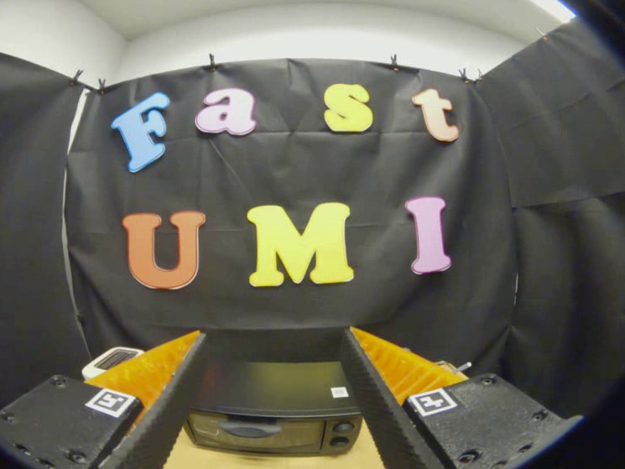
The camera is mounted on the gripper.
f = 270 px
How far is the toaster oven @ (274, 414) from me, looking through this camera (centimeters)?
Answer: 37.9 cm
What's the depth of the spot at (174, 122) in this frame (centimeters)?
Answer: 91.2 cm
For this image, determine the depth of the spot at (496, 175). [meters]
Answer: 0.966 m
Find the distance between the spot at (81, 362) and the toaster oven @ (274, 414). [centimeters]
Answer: 96.6 cm
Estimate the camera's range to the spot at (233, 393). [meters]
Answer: 0.446 m
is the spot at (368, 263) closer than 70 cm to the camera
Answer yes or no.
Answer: No
